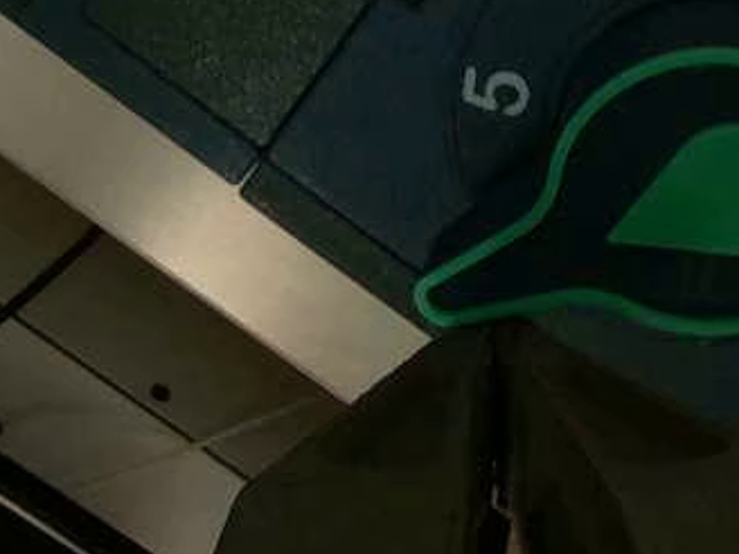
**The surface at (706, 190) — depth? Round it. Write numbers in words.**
twelve centimetres

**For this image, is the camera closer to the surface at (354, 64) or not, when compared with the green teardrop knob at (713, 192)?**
nope

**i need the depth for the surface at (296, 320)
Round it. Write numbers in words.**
thirty centimetres

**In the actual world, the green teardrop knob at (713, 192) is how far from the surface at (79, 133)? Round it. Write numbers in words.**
twenty-one centimetres

